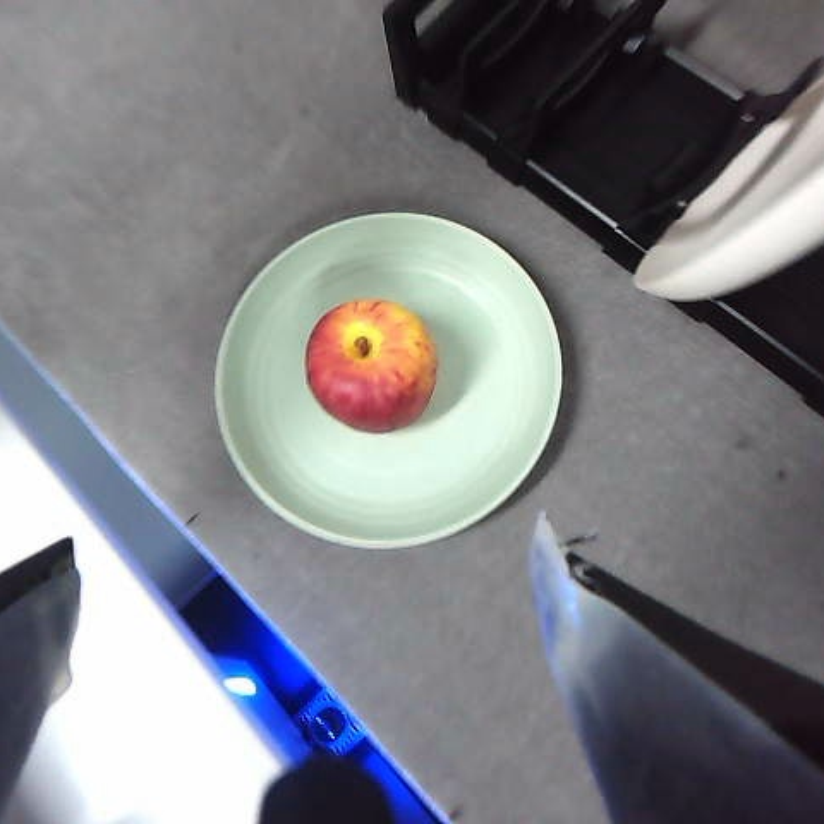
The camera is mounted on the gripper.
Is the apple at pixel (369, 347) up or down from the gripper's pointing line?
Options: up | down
down
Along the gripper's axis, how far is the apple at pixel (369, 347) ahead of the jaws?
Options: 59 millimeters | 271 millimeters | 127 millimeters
271 millimeters
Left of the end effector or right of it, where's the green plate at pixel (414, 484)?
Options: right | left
right
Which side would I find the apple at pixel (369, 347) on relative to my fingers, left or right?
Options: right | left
right
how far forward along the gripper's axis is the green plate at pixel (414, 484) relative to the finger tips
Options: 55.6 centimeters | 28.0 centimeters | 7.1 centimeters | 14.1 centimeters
28.0 centimeters
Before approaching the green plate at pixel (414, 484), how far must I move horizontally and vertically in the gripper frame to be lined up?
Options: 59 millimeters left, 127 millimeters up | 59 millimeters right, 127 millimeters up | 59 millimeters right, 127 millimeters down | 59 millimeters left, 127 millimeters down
59 millimeters right, 127 millimeters down
